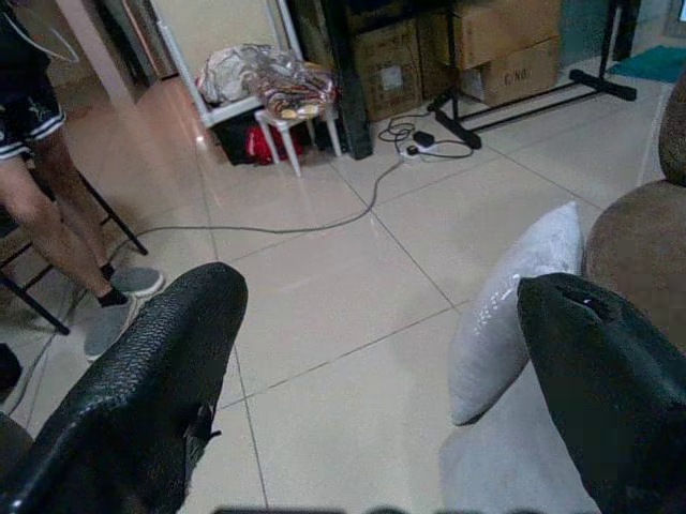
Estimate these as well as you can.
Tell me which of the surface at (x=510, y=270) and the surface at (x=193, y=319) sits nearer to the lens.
surface at (x=193, y=319)
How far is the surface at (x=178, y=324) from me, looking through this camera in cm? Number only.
7.0
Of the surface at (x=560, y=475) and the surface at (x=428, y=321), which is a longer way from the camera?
surface at (x=428, y=321)
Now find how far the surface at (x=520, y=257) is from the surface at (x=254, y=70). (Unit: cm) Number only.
147.5
